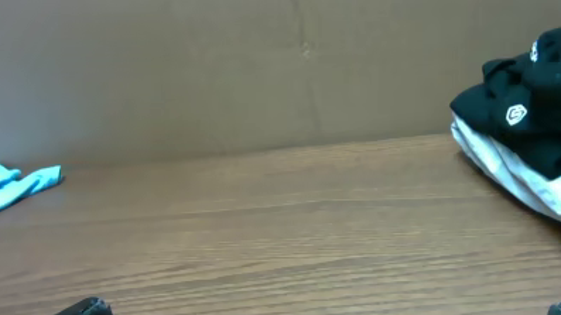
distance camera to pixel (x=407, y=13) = 550 millimeters
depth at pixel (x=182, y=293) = 418 millimeters
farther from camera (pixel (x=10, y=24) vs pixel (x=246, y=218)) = pixel (x=10, y=24)
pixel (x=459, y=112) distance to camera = 487 millimeters
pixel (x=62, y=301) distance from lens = 444 millimeters
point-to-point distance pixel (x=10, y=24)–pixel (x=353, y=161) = 496 millimeters
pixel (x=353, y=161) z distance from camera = 583 millimeters
